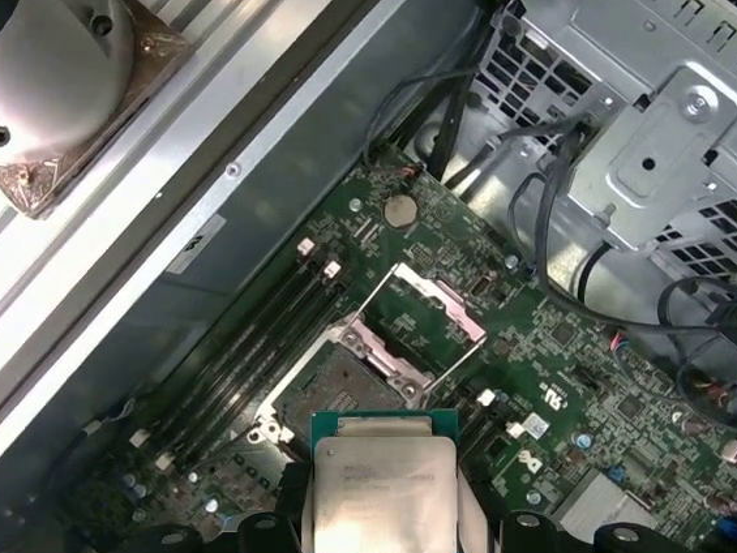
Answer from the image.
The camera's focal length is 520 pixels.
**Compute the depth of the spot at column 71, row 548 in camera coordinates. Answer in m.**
Roughly 0.279 m.

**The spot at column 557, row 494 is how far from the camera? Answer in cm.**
Roughly 30.5 cm.

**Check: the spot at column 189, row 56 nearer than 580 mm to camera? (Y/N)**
Y.

